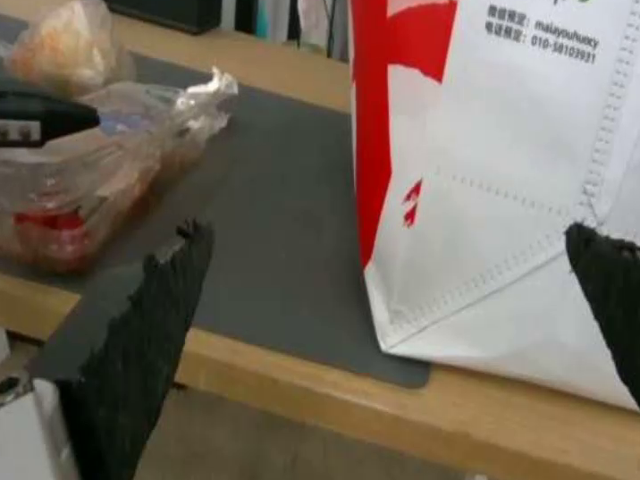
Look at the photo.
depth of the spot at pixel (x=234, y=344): 28.4 cm
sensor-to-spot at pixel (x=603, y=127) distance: 21.4 cm
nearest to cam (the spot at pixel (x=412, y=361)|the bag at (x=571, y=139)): the bag at (x=571, y=139)
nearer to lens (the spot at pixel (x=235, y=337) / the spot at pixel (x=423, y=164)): the spot at pixel (x=423, y=164)
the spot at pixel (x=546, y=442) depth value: 26.7 cm
